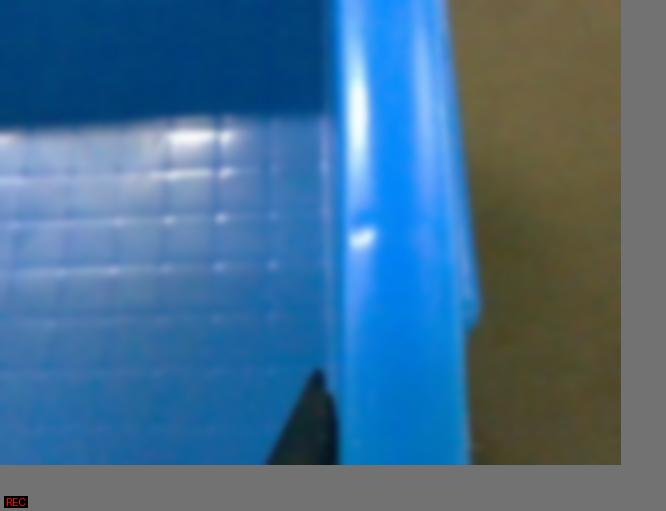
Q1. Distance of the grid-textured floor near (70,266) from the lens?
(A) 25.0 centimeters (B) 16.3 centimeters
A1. (A) 25.0 centimeters

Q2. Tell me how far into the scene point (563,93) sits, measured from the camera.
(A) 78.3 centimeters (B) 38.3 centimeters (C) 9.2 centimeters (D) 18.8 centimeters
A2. (B) 38.3 centimeters

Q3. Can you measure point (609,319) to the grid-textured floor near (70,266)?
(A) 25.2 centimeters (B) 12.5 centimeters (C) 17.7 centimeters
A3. (A) 25.2 centimeters

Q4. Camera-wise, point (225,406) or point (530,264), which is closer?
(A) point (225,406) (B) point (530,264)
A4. (A) point (225,406)

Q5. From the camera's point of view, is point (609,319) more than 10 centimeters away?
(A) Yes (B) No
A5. (A) Yes

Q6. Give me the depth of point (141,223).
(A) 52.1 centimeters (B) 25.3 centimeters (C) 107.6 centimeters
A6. (B) 25.3 centimeters

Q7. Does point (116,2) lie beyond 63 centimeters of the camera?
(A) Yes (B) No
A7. (B) No

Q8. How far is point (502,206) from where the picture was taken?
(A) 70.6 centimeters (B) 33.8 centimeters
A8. (B) 33.8 centimeters

